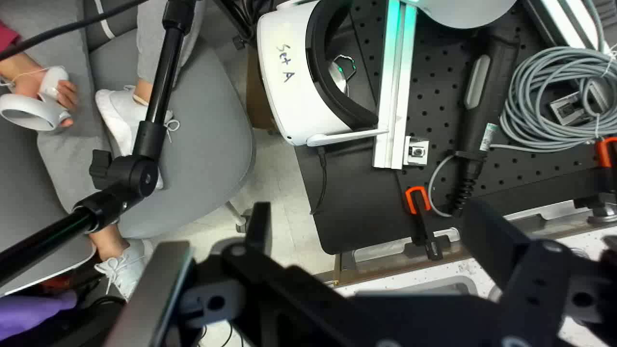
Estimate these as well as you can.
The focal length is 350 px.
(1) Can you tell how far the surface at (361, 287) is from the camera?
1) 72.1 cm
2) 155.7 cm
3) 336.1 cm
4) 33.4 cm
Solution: 1) 72.1 cm
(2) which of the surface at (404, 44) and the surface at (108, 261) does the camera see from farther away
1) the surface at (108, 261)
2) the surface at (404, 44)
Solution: 1) the surface at (108, 261)
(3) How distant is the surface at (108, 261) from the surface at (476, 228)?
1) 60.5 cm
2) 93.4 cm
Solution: 2) 93.4 cm
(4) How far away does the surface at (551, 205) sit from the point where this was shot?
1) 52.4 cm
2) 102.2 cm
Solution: 1) 52.4 cm
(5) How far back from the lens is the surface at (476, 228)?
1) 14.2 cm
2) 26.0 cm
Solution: 1) 14.2 cm
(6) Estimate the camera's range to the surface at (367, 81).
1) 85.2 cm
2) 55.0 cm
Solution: 2) 55.0 cm
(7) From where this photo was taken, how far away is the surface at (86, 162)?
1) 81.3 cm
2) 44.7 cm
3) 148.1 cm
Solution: 1) 81.3 cm
